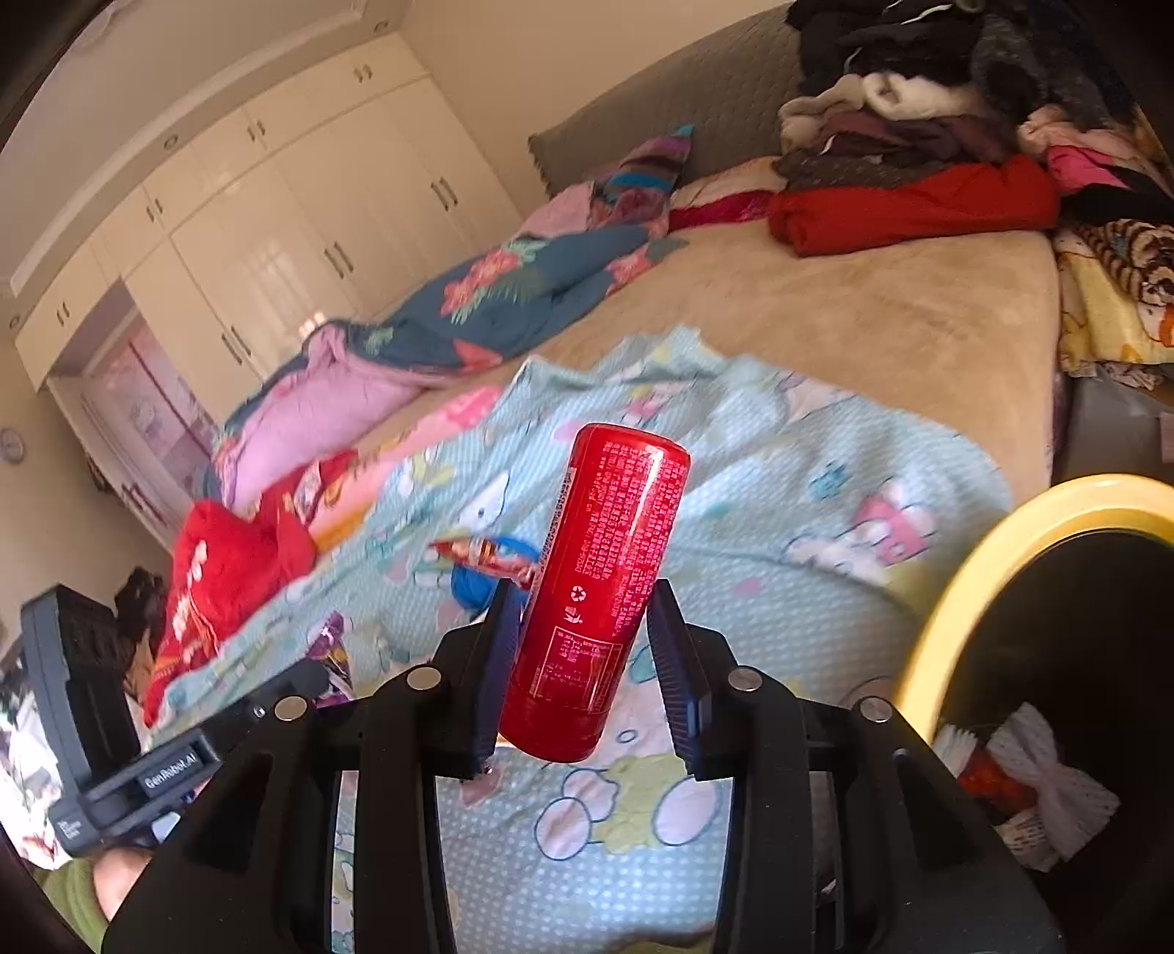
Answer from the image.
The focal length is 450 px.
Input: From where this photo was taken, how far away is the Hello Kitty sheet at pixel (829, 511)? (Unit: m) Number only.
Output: 0.226
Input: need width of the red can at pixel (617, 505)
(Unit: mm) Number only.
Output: 29
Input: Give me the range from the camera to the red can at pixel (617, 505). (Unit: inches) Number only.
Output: 4.3
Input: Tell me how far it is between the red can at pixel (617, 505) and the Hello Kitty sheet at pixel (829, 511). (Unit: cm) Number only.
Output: 17.5
